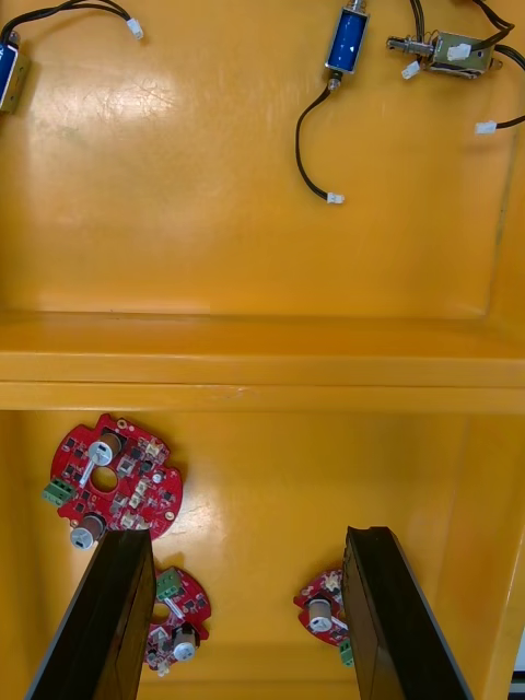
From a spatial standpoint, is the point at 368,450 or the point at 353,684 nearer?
the point at 368,450

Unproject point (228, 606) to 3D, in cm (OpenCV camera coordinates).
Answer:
(-1.8, 20.4, 32.5)

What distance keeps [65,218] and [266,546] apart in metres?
0.258

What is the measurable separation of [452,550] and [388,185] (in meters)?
0.259

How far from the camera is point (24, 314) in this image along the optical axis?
0.260 meters

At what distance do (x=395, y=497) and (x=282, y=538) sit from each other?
0.086 metres

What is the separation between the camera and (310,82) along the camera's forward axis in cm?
23.1

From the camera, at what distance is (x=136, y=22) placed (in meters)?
0.213

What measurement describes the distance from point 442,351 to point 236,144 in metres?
0.156

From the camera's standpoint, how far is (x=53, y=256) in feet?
0.829

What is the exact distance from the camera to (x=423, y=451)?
294 mm

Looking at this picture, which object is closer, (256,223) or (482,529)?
(256,223)

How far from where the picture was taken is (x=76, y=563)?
0.313 meters

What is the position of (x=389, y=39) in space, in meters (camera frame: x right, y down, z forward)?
(0.070, -0.153, 0.217)

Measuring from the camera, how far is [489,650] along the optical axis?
264mm

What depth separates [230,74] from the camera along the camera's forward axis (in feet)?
0.750

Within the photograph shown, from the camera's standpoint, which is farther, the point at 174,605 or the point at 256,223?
the point at 174,605

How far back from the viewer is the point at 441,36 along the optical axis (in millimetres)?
211

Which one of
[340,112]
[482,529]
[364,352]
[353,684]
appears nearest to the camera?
[364,352]

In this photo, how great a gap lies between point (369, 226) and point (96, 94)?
0.551 ft

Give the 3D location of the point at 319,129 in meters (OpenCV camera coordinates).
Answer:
(0.038, -0.116, 0.237)

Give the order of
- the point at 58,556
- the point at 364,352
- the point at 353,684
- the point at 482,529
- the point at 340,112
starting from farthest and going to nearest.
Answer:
the point at 353,684 > the point at 58,556 > the point at 482,529 > the point at 340,112 > the point at 364,352

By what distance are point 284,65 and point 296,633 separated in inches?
15.50
